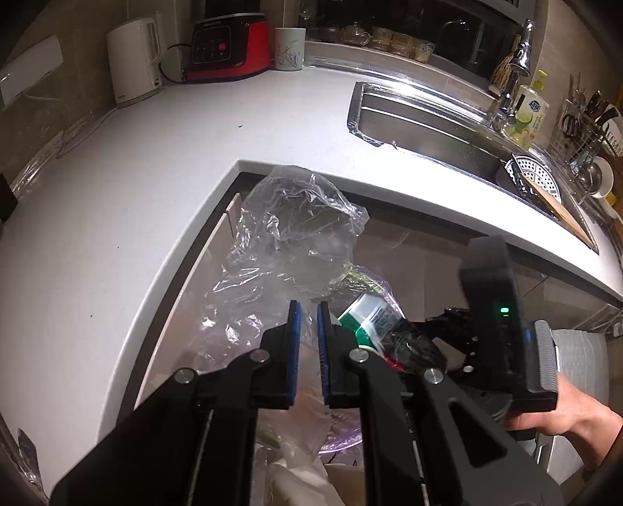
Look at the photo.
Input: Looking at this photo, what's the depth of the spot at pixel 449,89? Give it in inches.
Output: I'd say 20.2 inches.
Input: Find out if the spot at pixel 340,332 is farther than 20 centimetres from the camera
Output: No
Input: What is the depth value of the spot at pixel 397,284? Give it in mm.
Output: It's roughly 358 millimetres from the lens.
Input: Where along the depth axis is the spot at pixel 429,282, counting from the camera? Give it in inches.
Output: I'd say 13.3 inches.
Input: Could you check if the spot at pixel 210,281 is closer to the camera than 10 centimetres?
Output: No
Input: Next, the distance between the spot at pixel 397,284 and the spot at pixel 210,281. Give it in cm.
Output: The distance is about 27.3 centimetres.
